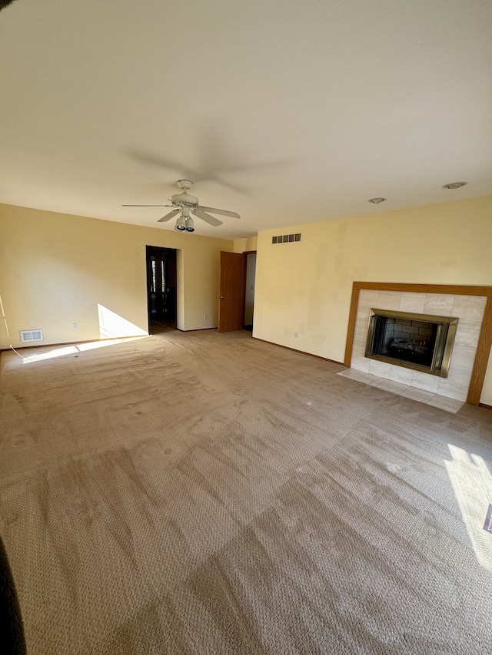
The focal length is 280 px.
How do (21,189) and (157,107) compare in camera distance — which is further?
(21,189)

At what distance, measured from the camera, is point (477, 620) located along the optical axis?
121 cm

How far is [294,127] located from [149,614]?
111 inches

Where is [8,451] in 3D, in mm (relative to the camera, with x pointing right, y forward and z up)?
(-1790, 2076, -937)

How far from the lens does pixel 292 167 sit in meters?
2.51

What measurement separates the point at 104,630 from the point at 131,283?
5.21m

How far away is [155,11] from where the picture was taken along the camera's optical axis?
3.92 ft

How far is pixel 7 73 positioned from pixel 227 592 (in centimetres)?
292

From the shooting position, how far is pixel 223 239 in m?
6.84

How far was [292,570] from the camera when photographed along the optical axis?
1360 millimetres

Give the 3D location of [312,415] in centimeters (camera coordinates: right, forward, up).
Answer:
(67, 279, -89)

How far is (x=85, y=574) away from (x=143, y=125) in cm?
269

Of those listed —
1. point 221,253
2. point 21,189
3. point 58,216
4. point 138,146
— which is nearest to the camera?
point 138,146

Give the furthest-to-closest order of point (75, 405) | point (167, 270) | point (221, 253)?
point (167, 270) → point (221, 253) → point (75, 405)

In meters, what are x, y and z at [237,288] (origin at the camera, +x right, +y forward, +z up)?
(-0.20, 6.67, 0.95)

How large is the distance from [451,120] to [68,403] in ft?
12.9

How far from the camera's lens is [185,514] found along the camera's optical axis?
1.63m

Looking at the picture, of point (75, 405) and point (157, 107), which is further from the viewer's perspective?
point (75, 405)

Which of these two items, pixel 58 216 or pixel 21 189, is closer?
pixel 21 189

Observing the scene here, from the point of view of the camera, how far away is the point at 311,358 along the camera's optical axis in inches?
191

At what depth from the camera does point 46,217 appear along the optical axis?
14.8 feet

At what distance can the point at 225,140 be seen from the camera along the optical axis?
2.11 metres

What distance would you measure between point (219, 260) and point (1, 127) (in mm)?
4639
